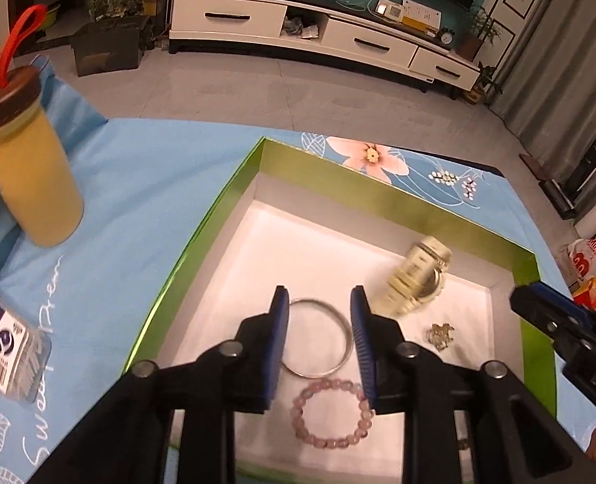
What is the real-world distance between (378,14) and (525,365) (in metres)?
1.928

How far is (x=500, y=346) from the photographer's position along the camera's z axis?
218 millimetres

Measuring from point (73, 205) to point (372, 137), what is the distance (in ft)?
3.919

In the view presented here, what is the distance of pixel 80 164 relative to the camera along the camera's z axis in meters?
0.234

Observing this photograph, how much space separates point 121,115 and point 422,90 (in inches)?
72.57

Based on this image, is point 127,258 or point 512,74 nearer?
point 127,258

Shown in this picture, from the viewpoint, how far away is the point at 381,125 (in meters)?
1.269

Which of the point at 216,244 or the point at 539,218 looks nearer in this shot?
the point at 216,244

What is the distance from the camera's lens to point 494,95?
1932 millimetres

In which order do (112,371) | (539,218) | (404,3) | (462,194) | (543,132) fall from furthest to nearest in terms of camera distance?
(543,132) > (404,3) > (539,218) > (462,194) > (112,371)

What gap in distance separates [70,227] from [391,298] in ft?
0.910

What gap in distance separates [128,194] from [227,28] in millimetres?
1426

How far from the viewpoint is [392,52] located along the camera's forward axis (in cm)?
141.6

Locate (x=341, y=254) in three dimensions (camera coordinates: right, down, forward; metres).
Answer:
(0.037, 0.011, 0.252)

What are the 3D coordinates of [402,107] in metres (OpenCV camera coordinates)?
(0.589, -0.756, 1.458)

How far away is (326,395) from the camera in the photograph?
0.597 ft

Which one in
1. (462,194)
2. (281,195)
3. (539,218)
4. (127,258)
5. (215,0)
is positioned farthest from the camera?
(539,218)

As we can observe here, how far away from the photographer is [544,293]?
13.7 cm

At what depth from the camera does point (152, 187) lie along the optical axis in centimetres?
24.6

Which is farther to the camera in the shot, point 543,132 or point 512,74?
point 512,74

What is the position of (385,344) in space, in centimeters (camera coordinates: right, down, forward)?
(2.7, 3.3, 8.6)

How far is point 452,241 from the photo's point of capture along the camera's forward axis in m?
0.231

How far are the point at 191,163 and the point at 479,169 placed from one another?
43.4cm
